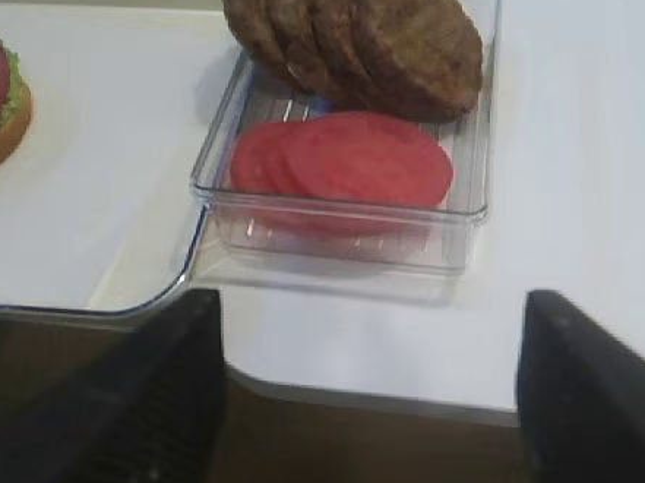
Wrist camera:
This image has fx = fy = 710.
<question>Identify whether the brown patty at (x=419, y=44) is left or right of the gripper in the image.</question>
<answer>right</answer>
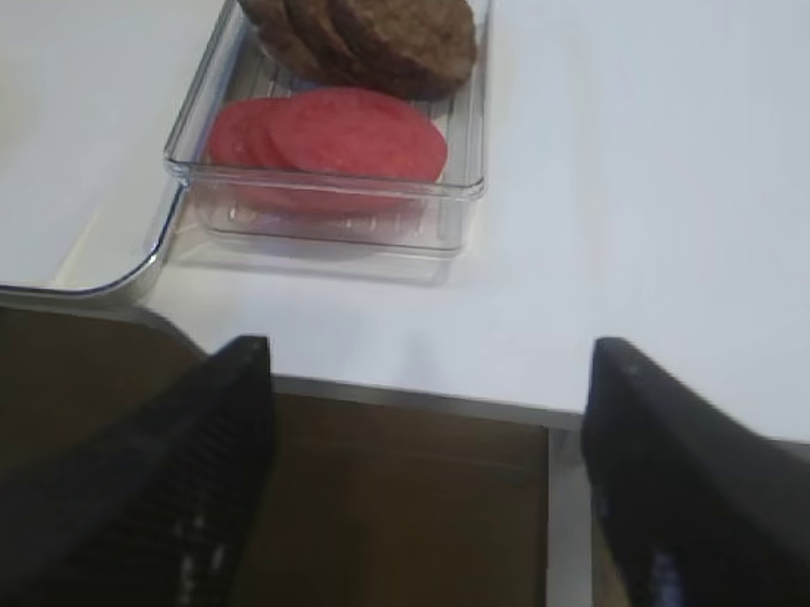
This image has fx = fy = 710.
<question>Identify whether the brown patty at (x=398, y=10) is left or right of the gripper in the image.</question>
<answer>left</answer>
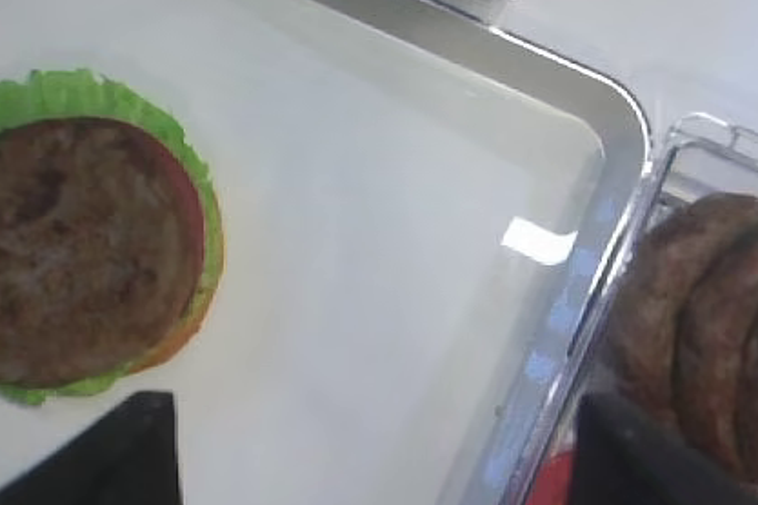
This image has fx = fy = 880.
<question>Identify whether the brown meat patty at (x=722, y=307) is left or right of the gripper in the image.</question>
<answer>right</answer>
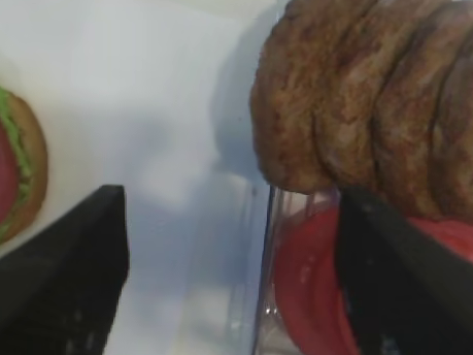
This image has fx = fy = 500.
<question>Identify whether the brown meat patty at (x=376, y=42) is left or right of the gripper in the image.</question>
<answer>right</answer>
